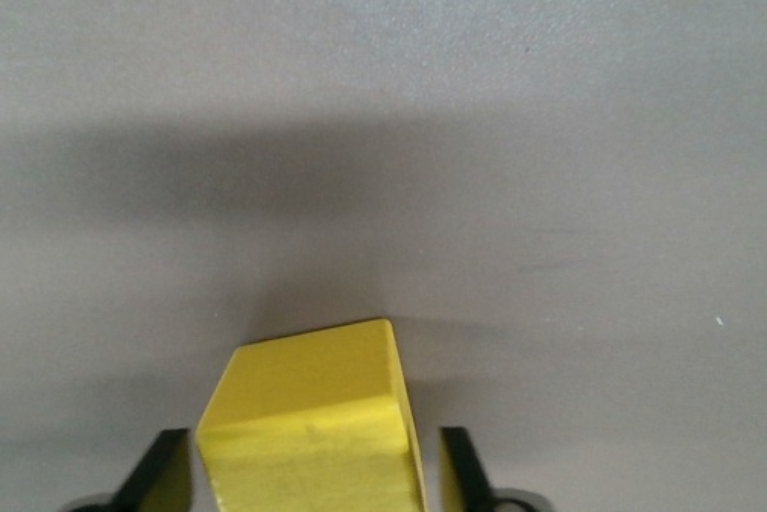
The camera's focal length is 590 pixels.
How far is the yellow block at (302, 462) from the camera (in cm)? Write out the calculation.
Real size ≈ 4.8 cm
Edges: (209, 481), (415, 440)
Size in the image = √((415 - 209)² + (481 - 440)²) = 210 px
Depth = focal length · real size / size in the image = 590 · 4.8 / 210 = 13.5 cm
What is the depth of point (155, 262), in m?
0.173
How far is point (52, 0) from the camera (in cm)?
15.6
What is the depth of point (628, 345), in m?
0.176
